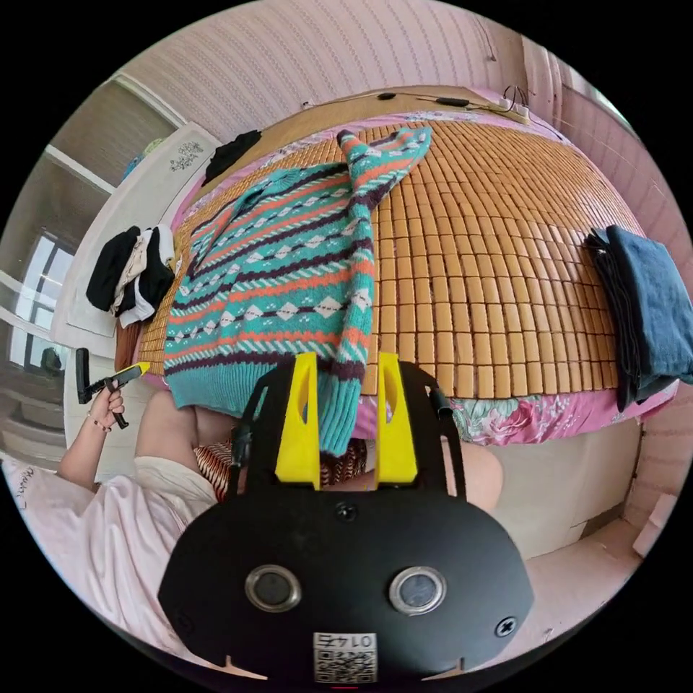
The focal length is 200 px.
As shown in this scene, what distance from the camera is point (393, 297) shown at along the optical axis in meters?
0.274

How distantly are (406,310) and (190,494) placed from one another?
51.3cm

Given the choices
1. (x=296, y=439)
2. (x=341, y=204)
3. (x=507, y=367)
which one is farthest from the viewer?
(x=341, y=204)

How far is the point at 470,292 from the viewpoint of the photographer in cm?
23.7

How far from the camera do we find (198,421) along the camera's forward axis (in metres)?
0.471

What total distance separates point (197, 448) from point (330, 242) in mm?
555

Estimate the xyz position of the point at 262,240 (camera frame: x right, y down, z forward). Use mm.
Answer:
(-190, -253, 383)

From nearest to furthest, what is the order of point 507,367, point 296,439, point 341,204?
point 296,439 → point 507,367 → point 341,204

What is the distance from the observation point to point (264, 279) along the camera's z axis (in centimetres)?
33.9

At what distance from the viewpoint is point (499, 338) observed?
0.215m

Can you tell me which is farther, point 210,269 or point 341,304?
point 210,269

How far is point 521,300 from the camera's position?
210 mm

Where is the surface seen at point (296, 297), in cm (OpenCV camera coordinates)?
(-8.0, -8.8, 30.1)

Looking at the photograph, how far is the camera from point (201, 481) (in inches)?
12.24

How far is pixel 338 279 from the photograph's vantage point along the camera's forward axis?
283mm

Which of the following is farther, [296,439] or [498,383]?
[498,383]

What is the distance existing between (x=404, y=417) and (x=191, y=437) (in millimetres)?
578

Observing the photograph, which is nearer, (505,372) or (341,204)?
(505,372)

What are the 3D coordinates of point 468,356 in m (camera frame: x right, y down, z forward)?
(0.149, 0.003, 0.226)

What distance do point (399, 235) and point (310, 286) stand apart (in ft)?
0.551

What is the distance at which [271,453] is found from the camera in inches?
2.54

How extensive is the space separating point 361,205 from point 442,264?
16.9 centimetres

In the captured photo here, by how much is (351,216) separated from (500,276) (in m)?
0.253
